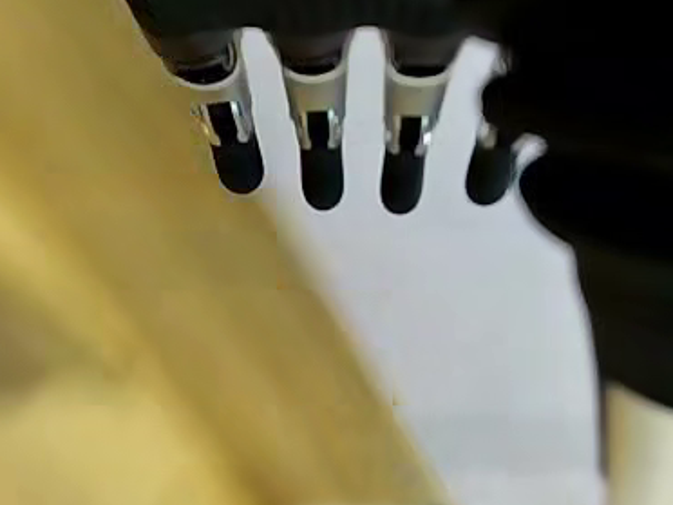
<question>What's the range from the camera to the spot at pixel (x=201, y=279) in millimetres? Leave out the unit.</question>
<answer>176</answer>
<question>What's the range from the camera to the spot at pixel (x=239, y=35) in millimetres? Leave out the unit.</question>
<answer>107</answer>
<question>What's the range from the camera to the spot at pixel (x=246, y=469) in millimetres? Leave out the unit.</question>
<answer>191</answer>
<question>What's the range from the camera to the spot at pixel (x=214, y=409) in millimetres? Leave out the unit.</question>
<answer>189</answer>
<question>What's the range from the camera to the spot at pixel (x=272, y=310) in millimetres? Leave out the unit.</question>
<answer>174</answer>
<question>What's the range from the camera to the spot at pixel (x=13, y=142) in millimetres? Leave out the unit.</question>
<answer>172</answer>
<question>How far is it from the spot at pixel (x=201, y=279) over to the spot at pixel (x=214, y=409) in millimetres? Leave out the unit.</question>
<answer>46</answer>
